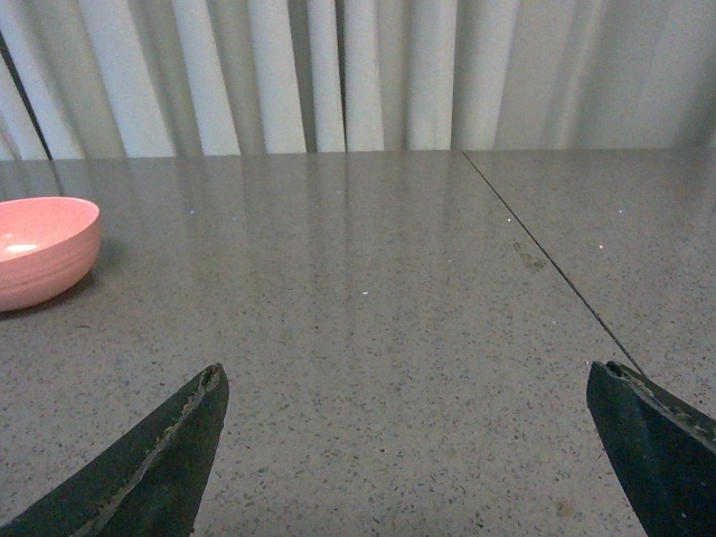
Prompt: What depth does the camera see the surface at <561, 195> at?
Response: The surface at <561, 195> sits about 543 mm away.

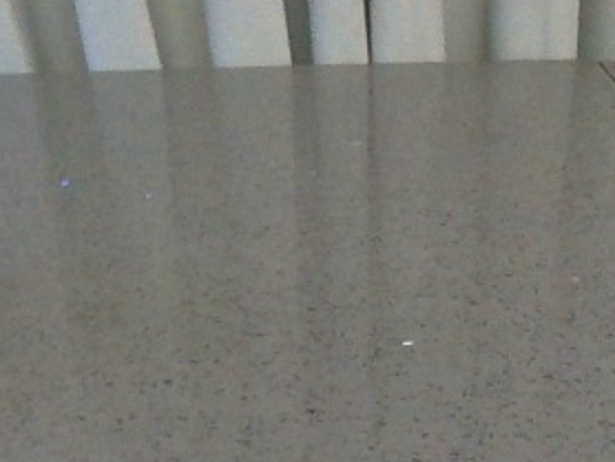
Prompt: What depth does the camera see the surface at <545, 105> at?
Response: The surface at <545, 105> sits about 619 mm away.

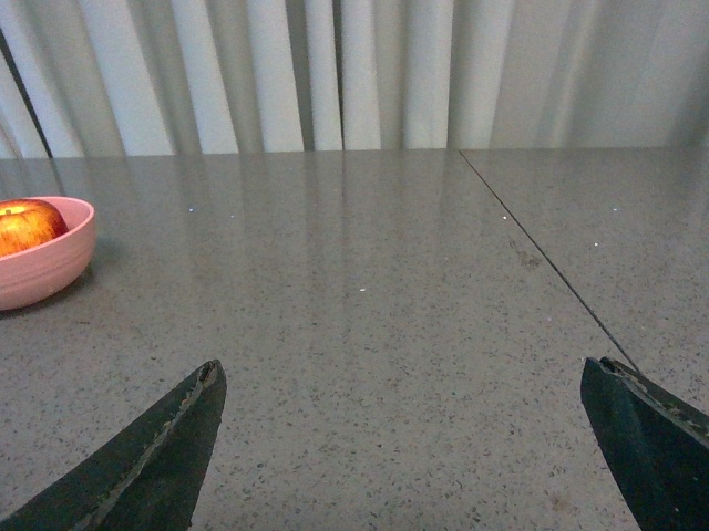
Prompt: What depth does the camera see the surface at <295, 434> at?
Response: The surface at <295, 434> sits about 235 mm away.

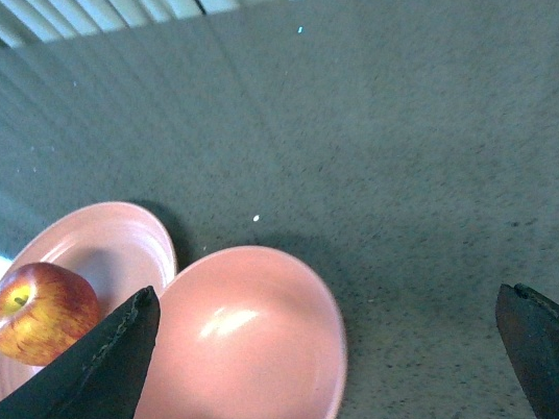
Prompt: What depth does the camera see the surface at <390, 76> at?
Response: The surface at <390, 76> sits about 374 mm away.

